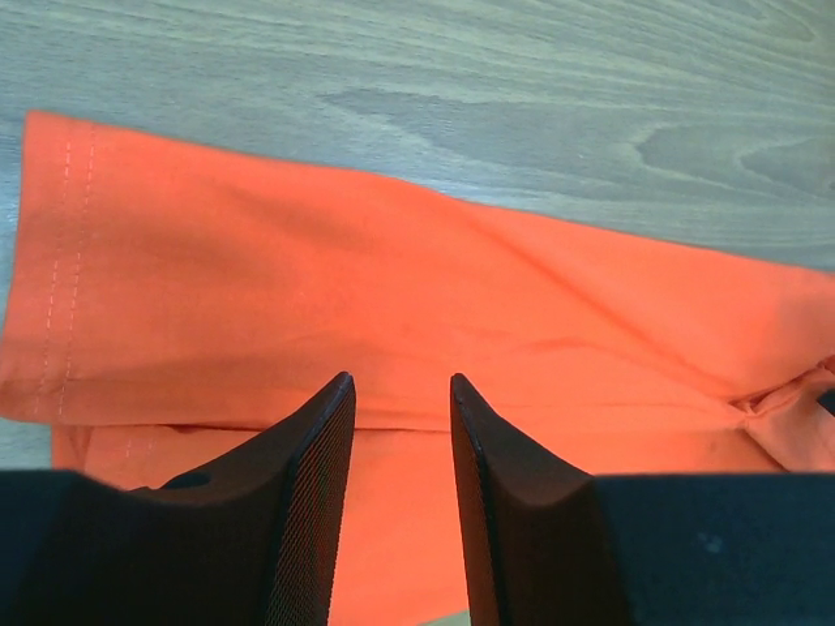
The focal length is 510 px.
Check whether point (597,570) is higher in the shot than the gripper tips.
no
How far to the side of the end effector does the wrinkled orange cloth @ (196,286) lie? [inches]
3.0 in left
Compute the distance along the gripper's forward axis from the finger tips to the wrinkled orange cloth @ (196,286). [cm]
~4.9 cm
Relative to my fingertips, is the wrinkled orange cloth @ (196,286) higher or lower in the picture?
higher
